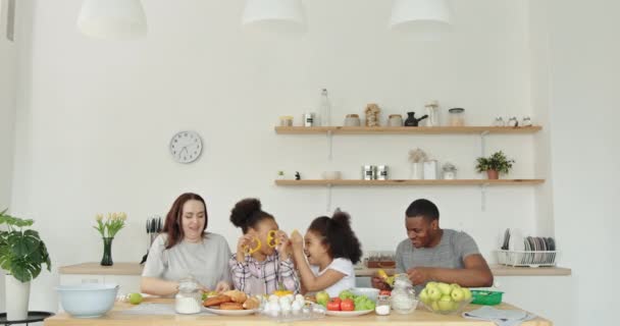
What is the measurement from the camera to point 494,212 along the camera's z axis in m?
4.45

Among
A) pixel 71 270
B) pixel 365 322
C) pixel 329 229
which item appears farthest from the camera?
pixel 71 270

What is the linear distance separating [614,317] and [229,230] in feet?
9.07

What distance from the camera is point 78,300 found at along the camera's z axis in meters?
2.02

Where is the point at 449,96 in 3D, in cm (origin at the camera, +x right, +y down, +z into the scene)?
(105, -50, 454)

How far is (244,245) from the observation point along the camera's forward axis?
262cm

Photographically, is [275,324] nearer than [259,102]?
Yes

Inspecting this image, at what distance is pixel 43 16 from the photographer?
461 cm

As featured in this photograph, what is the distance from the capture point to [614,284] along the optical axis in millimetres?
4172

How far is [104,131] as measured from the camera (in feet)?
14.8

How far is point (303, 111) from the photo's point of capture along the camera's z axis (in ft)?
14.8

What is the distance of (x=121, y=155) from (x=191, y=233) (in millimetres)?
1734

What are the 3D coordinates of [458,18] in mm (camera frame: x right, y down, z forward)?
(1140, -1109, 4625)

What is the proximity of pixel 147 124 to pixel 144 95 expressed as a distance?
0.23 m

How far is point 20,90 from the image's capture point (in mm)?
4555

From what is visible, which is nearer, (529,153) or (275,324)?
(275,324)

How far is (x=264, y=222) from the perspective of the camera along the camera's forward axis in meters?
2.71

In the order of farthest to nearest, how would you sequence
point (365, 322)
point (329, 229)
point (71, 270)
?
point (71, 270) > point (329, 229) > point (365, 322)

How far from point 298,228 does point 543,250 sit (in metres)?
1.71

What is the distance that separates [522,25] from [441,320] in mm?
3299

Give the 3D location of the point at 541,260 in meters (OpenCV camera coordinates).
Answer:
(1.56, 0.66, 4.05)

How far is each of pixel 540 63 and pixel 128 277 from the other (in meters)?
3.25
